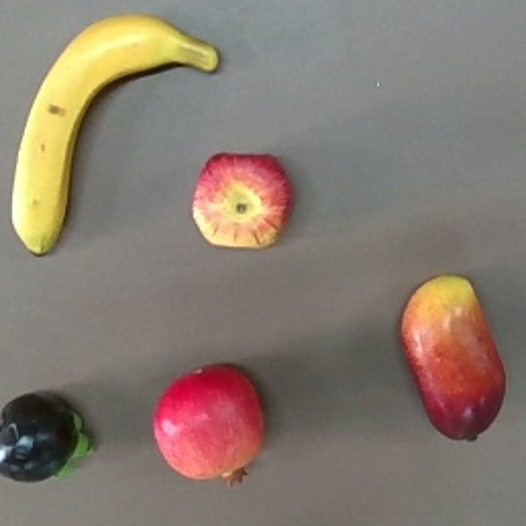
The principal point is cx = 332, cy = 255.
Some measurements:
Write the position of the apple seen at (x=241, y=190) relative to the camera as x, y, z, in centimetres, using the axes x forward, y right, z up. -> (51.0, -5.8, 4.2)
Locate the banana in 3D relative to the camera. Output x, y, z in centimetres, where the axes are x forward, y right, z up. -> (51.3, -14.1, 13.5)
